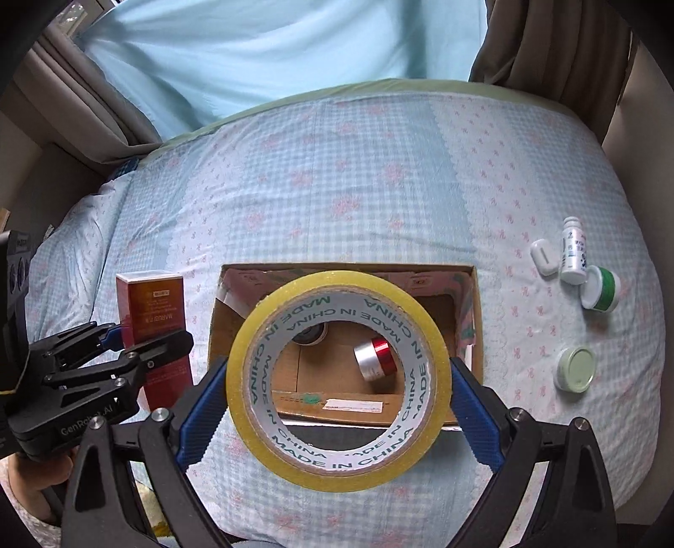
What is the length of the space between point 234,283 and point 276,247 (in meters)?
0.113

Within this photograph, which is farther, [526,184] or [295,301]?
[526,184]

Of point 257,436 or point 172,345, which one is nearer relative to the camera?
point 257,436

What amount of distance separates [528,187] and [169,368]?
0.551m

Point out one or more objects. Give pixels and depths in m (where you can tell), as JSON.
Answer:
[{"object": "white bottle", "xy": [573, 259]}, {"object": "green-banded jar", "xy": [603, 293]}, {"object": "small white case", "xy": [544, 257], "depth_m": 0.296}, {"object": "bed", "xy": [337, 177], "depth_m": 0.428}, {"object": "open cardboard box", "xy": [474, 312], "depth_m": 0.239}, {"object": "red-and-silver jar", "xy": [377, 358], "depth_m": 0.290}]

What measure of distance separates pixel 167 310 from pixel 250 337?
2.99 inches

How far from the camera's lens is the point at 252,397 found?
0.096m

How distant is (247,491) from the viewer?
303 mm

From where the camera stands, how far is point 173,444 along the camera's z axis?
0.196 ft

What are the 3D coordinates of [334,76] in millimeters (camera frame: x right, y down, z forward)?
(-10, -702, 638)

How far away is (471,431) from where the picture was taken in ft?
0.260

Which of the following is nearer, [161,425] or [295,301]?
[161,425]

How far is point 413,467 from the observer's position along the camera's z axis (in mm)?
276

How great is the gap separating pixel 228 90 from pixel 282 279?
0.854 m

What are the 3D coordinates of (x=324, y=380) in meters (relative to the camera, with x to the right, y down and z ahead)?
(-0.018, 0.126, 0.342)

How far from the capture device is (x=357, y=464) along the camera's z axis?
88mm

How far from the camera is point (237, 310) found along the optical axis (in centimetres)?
33.6

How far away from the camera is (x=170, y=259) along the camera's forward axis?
47.7 centimetres
